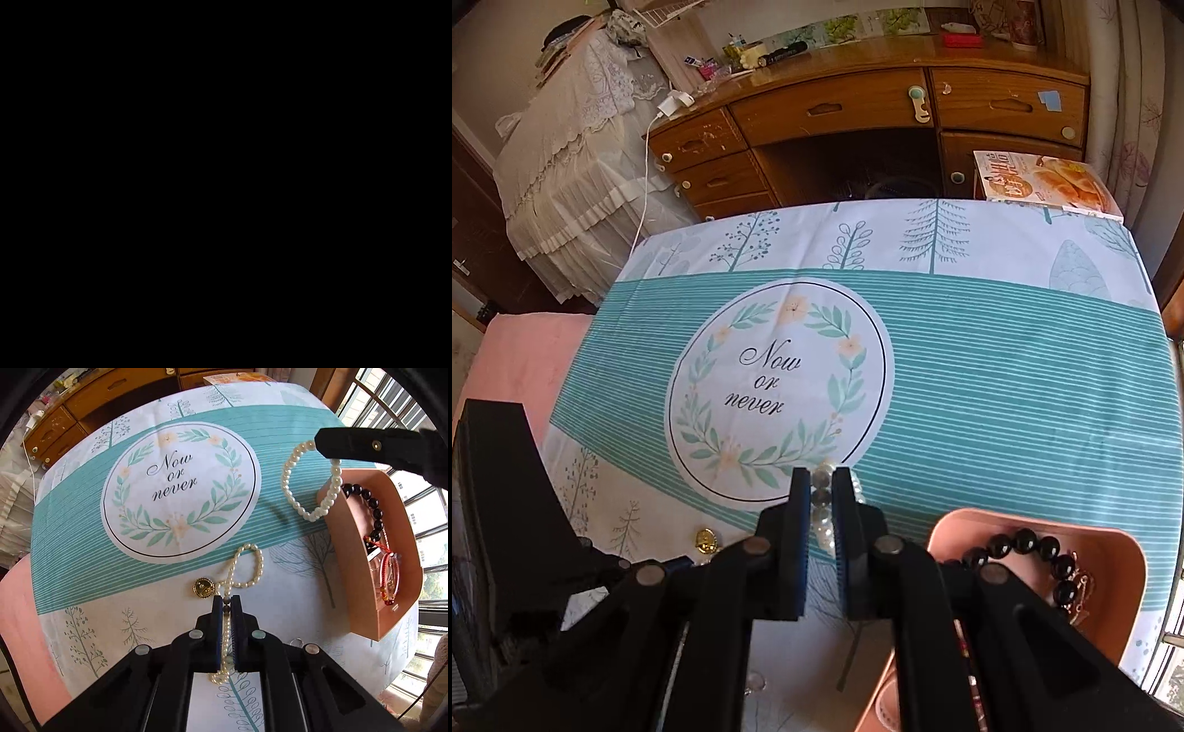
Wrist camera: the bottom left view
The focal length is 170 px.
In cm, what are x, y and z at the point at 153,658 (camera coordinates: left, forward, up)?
(3.1, 6.3, -4.5)

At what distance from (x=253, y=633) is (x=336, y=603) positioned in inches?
5.27

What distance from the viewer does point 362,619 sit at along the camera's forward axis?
128 mm

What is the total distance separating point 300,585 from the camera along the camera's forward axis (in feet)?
0.522

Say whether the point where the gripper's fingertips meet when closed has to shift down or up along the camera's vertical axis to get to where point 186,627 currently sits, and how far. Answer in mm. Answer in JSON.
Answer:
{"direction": "down", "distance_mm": 33}

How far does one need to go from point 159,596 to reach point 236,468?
16.2cm

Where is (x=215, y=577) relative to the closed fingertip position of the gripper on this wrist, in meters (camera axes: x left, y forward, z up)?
(0.007, 0.032, 0.016)

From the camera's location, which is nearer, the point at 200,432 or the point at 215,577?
the point at 215,577

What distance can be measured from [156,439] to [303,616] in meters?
0.289

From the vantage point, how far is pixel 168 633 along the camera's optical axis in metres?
0.156

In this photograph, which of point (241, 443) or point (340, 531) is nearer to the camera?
point (340, 531)

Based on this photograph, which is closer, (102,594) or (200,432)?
(102,594)

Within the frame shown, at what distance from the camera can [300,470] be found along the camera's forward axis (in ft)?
0.579

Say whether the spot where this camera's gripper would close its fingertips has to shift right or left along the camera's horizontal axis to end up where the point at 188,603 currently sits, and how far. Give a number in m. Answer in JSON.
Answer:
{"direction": "left", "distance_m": 0.033}

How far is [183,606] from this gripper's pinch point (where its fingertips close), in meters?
0.049

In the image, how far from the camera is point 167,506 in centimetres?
17.3

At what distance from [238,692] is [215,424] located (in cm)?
34.1

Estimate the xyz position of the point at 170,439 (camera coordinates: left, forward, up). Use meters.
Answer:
(0.072, 0.188, 0.163)

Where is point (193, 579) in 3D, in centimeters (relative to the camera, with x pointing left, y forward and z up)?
(2.8, 16.2, -2.0)

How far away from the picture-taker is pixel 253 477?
176mm

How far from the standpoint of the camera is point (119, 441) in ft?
0.634

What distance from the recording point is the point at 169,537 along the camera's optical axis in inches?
6.64

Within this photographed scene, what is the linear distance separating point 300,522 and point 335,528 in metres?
0.040

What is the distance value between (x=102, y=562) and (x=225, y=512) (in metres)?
0.154

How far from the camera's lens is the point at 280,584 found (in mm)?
160
